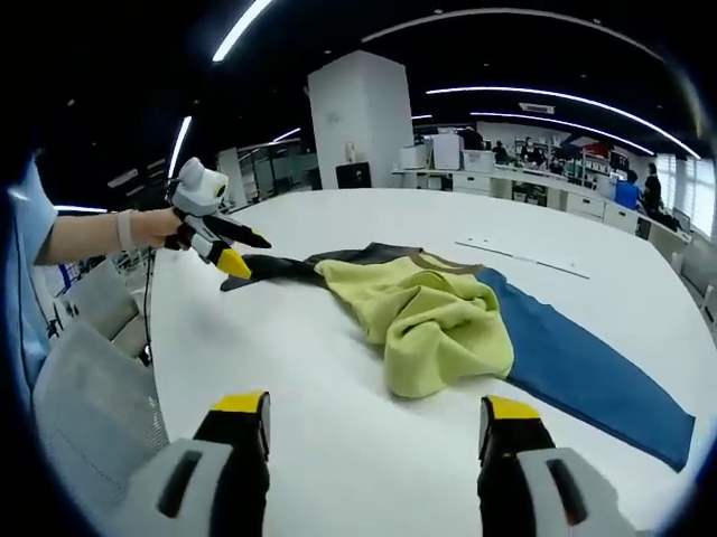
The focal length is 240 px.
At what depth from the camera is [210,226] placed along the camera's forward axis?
1.007 feet

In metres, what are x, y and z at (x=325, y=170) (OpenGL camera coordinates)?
(-0.624, 1.605, -2.984)

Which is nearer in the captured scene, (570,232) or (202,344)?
(202,344)

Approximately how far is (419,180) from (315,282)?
3248 mm

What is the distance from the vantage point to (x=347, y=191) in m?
1.181

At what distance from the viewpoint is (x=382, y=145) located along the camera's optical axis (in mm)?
2549

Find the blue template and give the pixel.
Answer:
(583, 364)

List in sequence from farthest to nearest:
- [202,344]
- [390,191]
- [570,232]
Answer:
[390,191]
[570,232]
[202,344]

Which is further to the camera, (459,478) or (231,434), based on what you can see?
(459,478)

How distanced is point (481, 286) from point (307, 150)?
391.6 cm

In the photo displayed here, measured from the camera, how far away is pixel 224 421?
0.224 feet

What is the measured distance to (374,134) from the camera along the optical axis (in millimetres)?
2424

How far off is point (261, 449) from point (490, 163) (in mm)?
2501

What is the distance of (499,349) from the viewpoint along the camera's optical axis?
0.211 m

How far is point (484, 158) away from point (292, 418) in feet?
8.096

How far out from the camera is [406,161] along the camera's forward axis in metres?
2.467

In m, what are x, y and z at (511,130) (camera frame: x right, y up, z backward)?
(3.331, 3.676, -3.958)

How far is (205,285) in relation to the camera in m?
0.442
